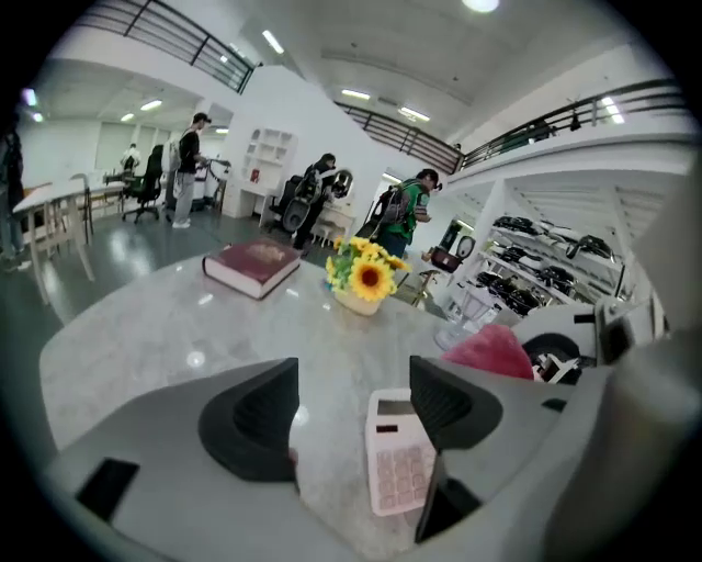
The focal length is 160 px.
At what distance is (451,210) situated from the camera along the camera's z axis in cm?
444.6

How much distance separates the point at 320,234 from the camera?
324.6 cm

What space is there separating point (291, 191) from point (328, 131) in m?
1.414

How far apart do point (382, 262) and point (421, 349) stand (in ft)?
0.765

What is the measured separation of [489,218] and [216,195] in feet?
16.951

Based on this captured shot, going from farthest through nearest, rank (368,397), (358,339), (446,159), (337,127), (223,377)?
(446,159) → (337,127) → (358,339) → (368,397) → (223,377)

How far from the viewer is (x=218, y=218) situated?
2.579m

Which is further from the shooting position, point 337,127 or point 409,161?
point 409,161

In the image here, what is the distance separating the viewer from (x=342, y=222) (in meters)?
3.131

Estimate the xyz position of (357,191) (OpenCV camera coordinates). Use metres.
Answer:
(0.031, -1.791, 3.136)

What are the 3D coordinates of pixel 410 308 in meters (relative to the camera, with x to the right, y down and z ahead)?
(0.189, 0.101, 0.546)

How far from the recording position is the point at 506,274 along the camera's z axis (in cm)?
201.8

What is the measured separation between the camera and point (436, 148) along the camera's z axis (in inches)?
148.94

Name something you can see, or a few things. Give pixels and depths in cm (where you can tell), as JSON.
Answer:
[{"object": "pink calculator", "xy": [400, 460]}, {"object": "dark red book", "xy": [250, 268], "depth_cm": 31.4}, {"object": "cloth", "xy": [490, 350], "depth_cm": 8.9}]

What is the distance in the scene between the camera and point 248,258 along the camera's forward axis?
1.122 ft

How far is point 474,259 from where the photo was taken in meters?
2.240

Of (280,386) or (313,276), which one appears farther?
(313,276)

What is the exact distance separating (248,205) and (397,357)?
403.9 cm
